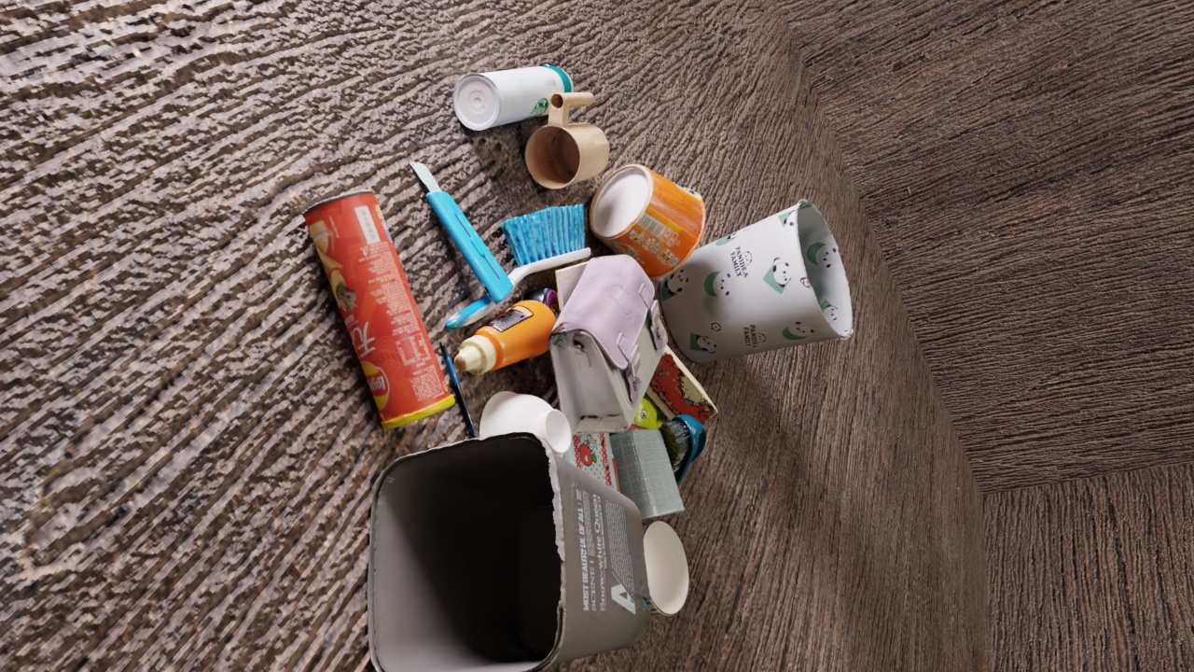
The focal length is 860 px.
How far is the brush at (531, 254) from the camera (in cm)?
103.6
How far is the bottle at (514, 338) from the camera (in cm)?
95.8
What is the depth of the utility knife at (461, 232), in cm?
94.9
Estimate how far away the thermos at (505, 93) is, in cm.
112.1
